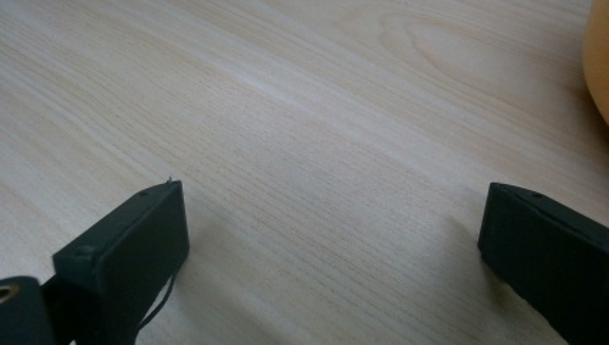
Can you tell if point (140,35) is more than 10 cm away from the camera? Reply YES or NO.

YES.

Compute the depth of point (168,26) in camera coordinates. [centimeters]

14.9 cm or so.

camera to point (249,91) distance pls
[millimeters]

Roughly 130 mm from the viewpoint.

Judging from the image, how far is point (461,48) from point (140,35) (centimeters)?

Straight line: 14.9 cm.

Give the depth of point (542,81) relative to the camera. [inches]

That's 5.1 in.

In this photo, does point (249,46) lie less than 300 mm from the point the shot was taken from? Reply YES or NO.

YES.

